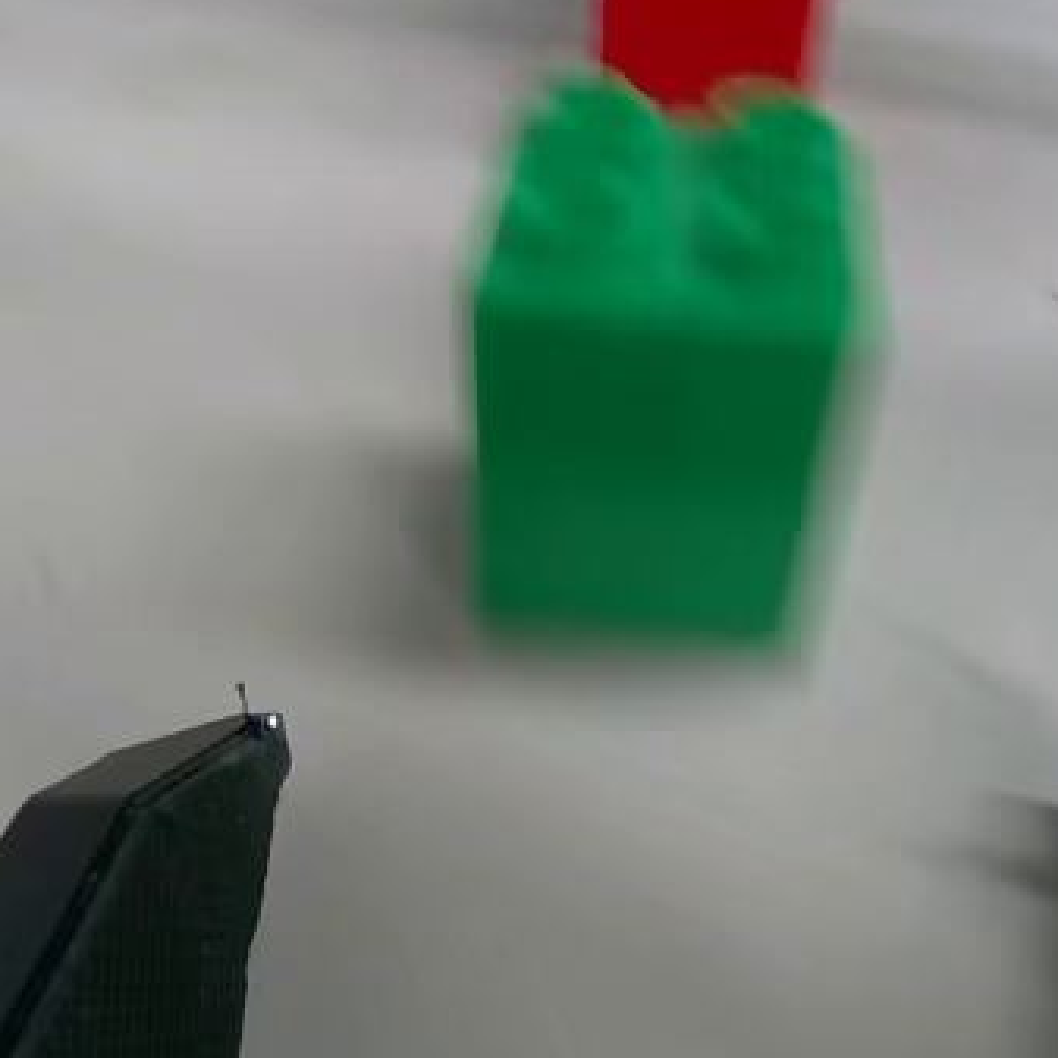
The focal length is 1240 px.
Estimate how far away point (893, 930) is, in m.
0.10
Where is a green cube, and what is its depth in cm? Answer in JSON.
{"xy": [670, 400], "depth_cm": 9.2}
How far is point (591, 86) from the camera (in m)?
0.10
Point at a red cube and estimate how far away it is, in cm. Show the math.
Pixel: (717, 1)
Edges: (594, 18), (820, 18)
Size in pixels = 820 - 594 = 226 px
Real size ≈ 2.9 cm
Distance from the camera = focal length * real size / size in pixels = 1240 * 2.9 / 226 = 15.9 cm
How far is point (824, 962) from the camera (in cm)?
9.2
